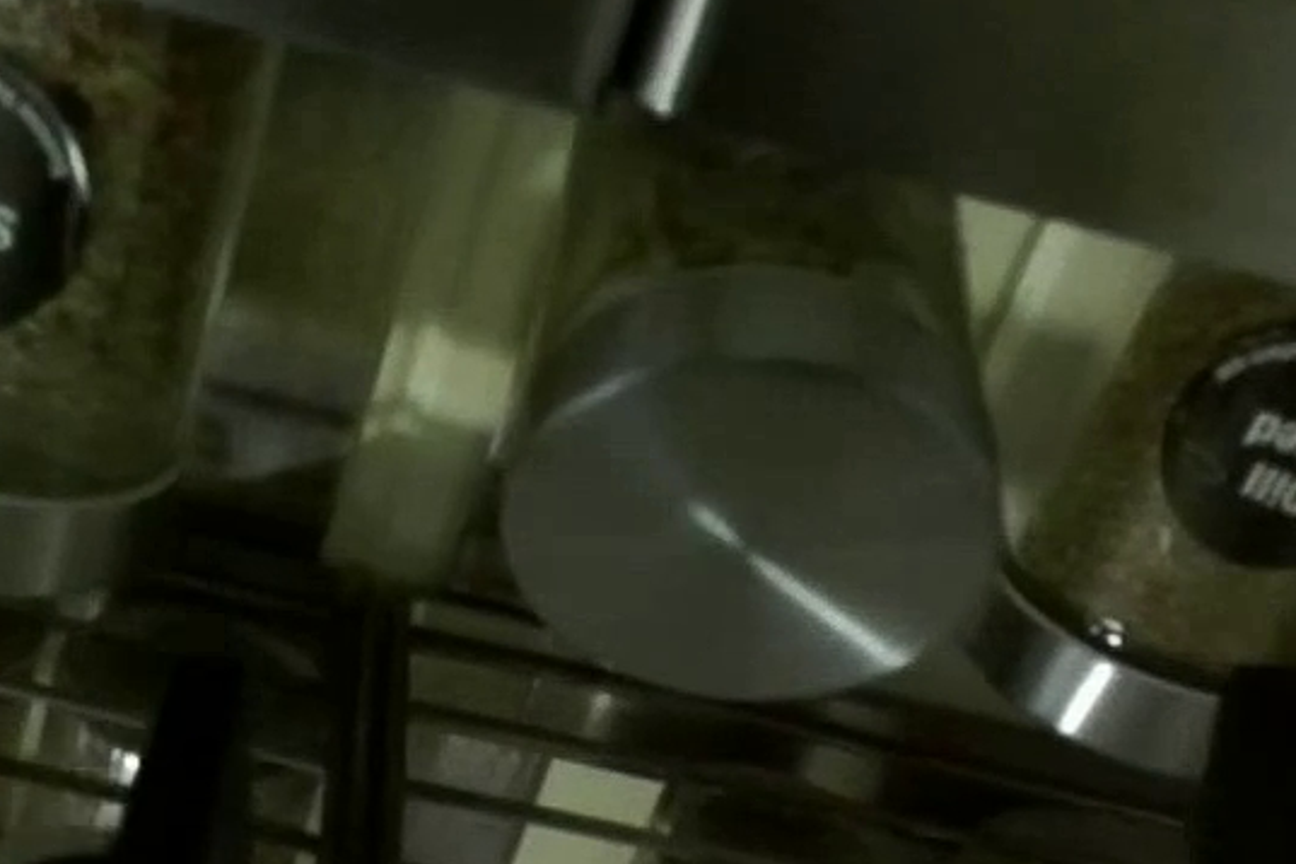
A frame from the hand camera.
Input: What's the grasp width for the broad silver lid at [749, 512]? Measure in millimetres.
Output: approx. 41 mm
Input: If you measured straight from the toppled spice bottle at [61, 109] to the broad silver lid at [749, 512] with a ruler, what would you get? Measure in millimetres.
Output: approx. 78 mm
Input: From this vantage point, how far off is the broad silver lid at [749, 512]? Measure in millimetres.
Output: approx. 153 mm
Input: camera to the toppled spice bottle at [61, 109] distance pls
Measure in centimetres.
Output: approx. 17.4 cm
